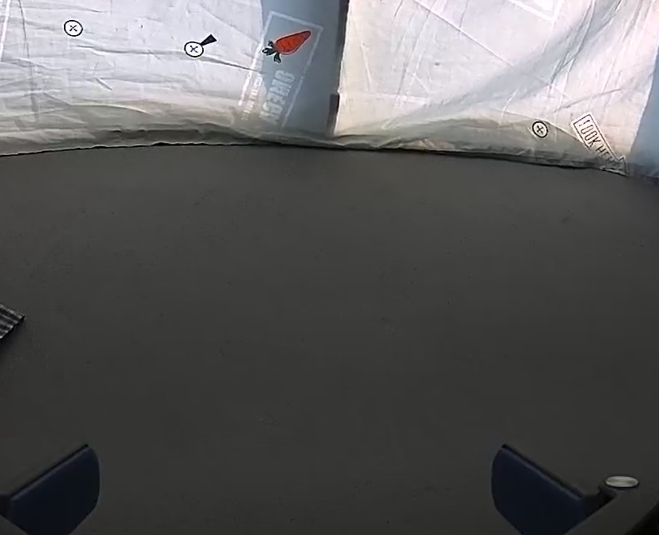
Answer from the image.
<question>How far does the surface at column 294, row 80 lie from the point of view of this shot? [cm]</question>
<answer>The range from the camera to the surface at column 294, row 80 is 88.2 centimeters.</answer>
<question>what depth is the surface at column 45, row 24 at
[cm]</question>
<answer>From the look of it, the surface at column 45, row 24 is 78.5 centimeters from the camera.</answer>
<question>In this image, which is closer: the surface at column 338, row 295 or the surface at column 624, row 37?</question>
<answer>Of the surface at column 338, row 295 and the surface at column 624, row 37, the shallower in depth is the surface at column 338, row 295.</answer>
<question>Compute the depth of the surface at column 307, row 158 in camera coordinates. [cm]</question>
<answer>The distance between the camera and the surface at column 307, row 158 comes out to 89.5 centimeters.</answer>
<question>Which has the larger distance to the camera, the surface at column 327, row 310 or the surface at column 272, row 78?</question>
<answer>Depth comparison of the surface at column 327, row 310 and the surface at column 272, row 78: the farther is the surface at column 272, row 78.</answer>
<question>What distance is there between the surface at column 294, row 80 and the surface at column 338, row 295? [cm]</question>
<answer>Measured point to point, the surface at column 294, row 80 and the surface at column 338, row 295 are 41.0 centimeters apart.</answer>
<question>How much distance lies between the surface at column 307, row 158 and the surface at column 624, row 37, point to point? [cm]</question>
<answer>Going straight from the surface at column 307, row 158 to the surface at column 624, row 37 covers 57.4 centimeters.</answer>
